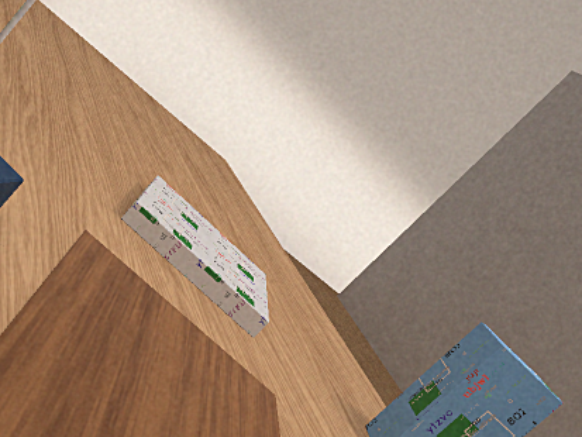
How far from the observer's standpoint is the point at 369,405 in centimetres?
90.0

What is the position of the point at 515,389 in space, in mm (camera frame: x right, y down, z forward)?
(225, 174, 749)

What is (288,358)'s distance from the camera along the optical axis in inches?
30.62

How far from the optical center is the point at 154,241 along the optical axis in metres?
0.710

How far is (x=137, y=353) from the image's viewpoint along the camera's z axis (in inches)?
19.30

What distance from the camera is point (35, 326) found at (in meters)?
0.411

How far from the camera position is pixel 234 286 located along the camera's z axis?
0.735 m

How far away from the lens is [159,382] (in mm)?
481

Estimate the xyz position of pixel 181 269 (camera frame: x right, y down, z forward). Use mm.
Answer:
(-109, 52, 717)

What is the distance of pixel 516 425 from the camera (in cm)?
76.1

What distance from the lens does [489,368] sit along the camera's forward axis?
738mm

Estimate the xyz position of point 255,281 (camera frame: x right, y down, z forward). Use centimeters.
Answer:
(-4.0, 7.2, 82.8)
